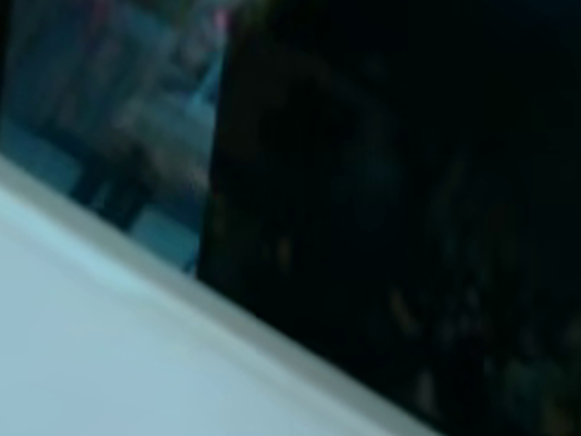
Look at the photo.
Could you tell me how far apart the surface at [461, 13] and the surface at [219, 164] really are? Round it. Approximately 23 centimeters.
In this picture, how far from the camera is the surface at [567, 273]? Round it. Approximately 68 centimeters.
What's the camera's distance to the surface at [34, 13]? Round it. Approximately 64 centimeters.
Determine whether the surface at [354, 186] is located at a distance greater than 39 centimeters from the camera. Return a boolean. True
